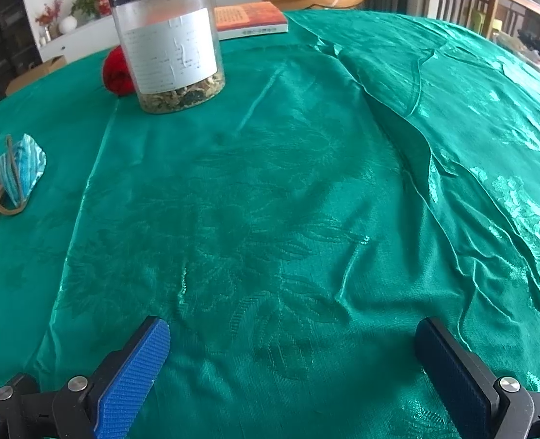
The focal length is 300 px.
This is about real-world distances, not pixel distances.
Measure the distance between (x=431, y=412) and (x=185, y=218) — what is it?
14.5cm

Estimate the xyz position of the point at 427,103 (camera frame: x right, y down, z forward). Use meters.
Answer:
(0.133, -0.102, 0.219)

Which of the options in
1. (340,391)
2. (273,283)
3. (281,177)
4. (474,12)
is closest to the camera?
(340,391)

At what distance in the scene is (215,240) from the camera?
0.465 ft

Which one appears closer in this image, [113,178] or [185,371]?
[185,371]

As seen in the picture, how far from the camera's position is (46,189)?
0.186 meters

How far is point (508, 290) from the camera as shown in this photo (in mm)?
107

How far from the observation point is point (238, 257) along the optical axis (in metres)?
0.135

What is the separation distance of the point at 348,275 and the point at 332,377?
0.147ft

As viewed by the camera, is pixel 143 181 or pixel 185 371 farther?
pixel 143 181

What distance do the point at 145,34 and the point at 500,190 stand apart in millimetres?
269

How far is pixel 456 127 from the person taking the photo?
0.644 ft

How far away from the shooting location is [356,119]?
0.661 feet

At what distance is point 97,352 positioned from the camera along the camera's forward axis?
0.107m

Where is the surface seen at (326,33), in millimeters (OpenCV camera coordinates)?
(76, -265, 363)

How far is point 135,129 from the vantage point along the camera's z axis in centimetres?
22.1

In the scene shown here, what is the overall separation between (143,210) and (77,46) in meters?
3.048

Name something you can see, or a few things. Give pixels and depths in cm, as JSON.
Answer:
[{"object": "jar", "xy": [169, 36], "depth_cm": 18.3}, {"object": "orange book", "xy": [249, 21], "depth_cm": 35.3}]
